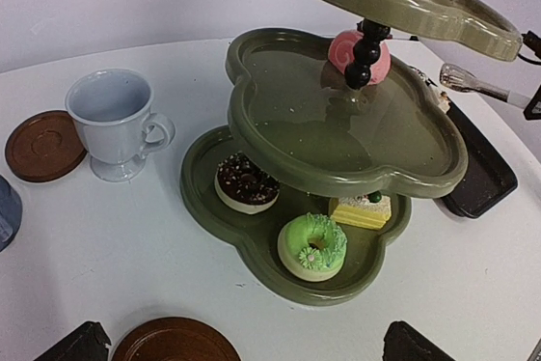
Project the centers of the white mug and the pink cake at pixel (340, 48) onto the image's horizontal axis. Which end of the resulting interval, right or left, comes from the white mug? left
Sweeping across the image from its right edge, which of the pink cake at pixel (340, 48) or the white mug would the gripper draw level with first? the pink cake
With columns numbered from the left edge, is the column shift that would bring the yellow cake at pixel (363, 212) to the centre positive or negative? negative
